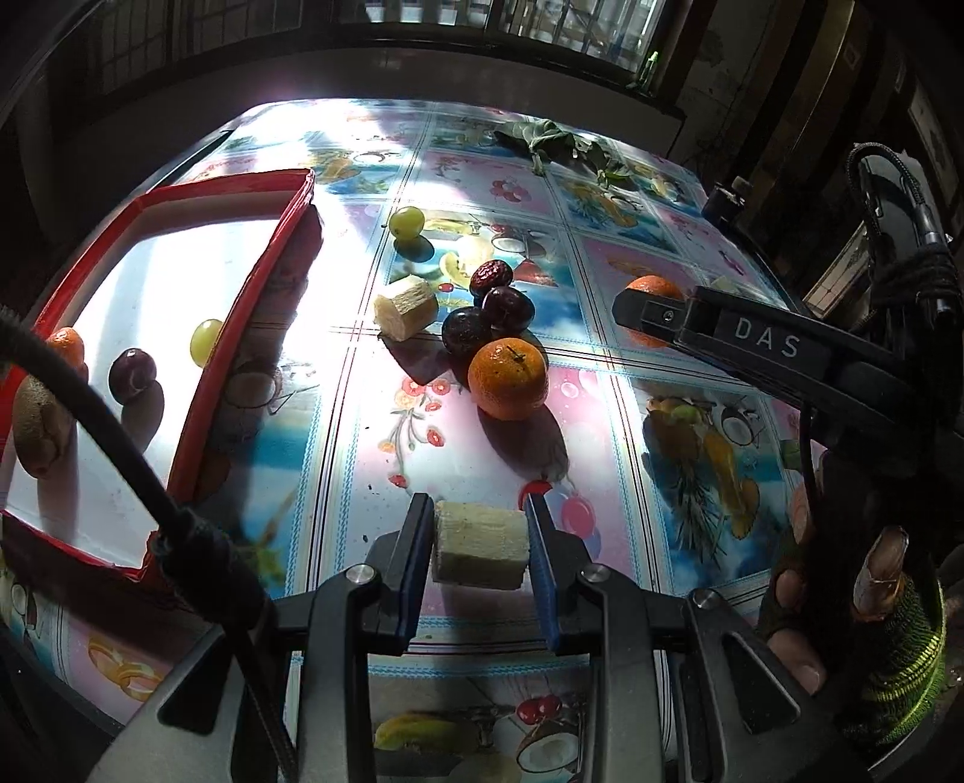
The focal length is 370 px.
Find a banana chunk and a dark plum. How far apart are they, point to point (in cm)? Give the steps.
Banana chunk: pixel (406, 305), depth ≈ 17.1 cm
Dark plum: pixel (507, 308), depth ≈ 18.9 cm
Offset in the image plane ≈ 4.9 cm
Depth offset = 18.9 - 17.1 = 1.8 cm
Straight-line distance = √(offset in the image plane² + depth offset²) = √(4.9² + 1.8²) = 5.2 cm
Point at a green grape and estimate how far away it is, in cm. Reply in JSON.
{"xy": [406, 224], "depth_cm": 22.3}
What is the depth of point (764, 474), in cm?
18.8
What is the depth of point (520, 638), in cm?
12.1
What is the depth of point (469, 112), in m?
0.43
